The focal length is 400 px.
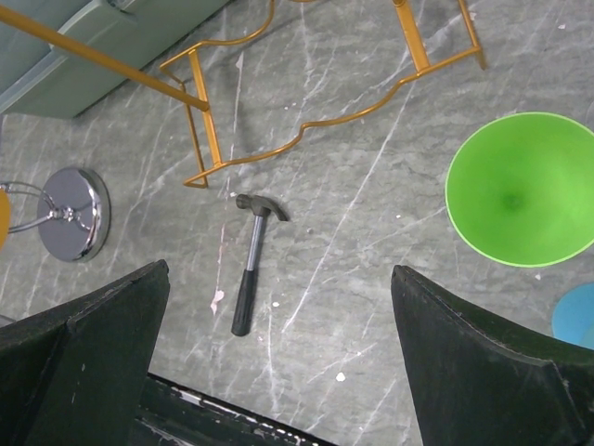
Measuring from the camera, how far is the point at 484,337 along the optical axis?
3.12 inches

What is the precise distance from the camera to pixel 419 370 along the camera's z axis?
4.54 inches

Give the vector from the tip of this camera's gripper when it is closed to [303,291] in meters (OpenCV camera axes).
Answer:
(0.014, 0.059, 0.304)

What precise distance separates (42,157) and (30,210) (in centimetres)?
9.3

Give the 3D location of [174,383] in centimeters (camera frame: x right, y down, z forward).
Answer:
(-16.4, 21.3, 53.2)

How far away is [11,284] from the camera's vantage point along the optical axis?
2.259 ft

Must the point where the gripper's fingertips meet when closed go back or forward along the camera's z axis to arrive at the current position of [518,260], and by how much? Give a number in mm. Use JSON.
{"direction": "forward", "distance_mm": 72}

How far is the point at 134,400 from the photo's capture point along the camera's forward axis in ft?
0.390

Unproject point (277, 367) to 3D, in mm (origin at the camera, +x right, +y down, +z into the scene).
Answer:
(-22, 167, 465)

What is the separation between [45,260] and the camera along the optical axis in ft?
2.131

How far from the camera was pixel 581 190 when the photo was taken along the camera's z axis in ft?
0.801

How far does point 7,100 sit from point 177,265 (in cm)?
30.4

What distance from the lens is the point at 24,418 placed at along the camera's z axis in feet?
0.231

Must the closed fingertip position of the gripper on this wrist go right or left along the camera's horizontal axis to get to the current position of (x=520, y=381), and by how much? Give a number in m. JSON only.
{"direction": "right", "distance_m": 0.043}

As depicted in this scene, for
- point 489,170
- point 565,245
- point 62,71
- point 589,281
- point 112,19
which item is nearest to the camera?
point 565,245

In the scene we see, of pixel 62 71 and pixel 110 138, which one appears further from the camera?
pixel 110 138

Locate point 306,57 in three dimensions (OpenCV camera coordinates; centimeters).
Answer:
(1.1, -18.8, 45.6)

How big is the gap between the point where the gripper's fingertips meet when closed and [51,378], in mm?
83

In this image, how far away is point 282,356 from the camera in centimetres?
46.3

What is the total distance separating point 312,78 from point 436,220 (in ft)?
0.683

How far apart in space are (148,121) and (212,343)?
0.314 metres

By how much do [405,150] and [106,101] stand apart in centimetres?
45.0

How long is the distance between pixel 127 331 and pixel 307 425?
1.291ft

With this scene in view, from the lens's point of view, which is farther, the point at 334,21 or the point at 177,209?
the point at 177,209

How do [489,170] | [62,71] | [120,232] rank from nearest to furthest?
[489,170] → [62,71] → [120,232]

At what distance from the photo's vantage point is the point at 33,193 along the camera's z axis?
0.660 meters

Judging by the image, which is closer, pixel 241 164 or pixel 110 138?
pixel 241 164
